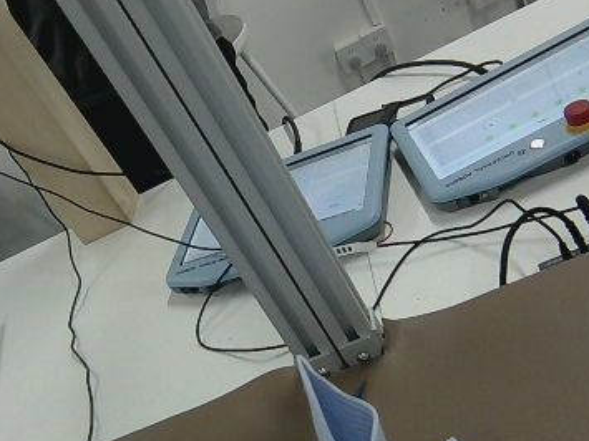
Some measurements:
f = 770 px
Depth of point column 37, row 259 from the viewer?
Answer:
129.4 centimeters
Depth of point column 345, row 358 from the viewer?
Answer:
56.8 centimeters
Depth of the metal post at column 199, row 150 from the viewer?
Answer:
47.2 centimeters
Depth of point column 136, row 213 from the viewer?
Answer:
124.7 centimeters
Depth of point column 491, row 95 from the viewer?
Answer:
95.5 centimeters
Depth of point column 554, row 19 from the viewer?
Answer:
110.0 centimeters
